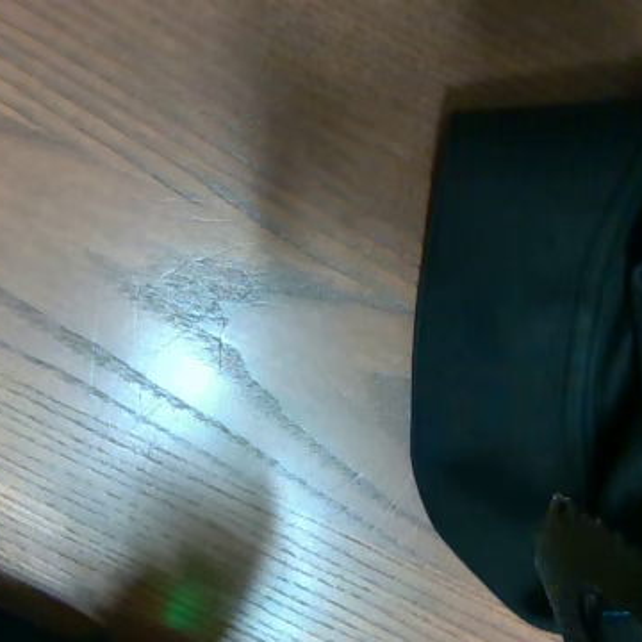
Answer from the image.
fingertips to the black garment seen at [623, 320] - 188 millimeters.
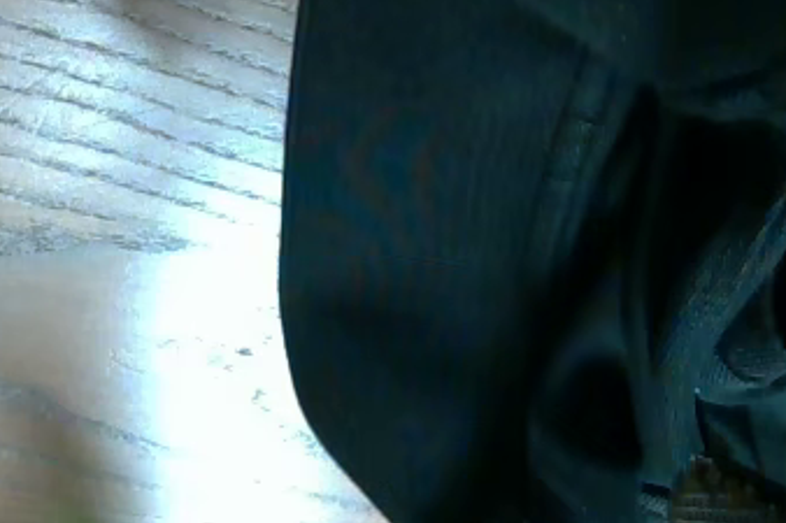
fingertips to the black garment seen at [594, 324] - 90 millimeters.
